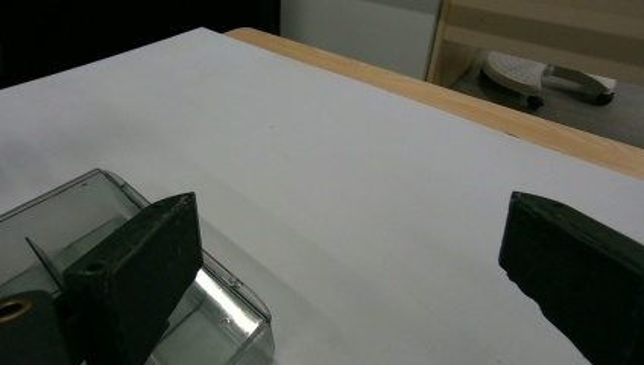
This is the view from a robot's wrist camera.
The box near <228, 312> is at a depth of 207 mm.
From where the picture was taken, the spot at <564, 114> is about 1458 mm away.
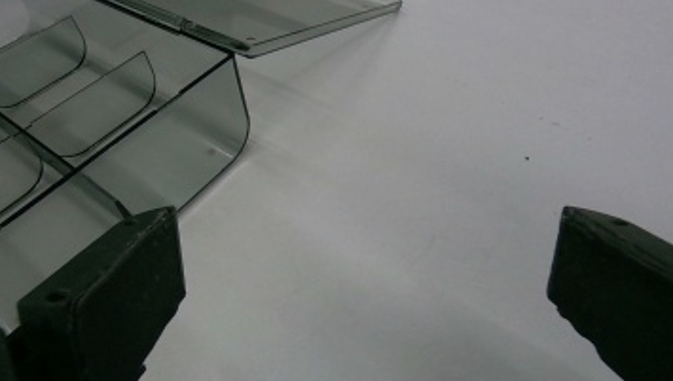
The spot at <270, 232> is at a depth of 149 mm.
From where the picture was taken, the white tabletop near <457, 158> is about 166 mm away.
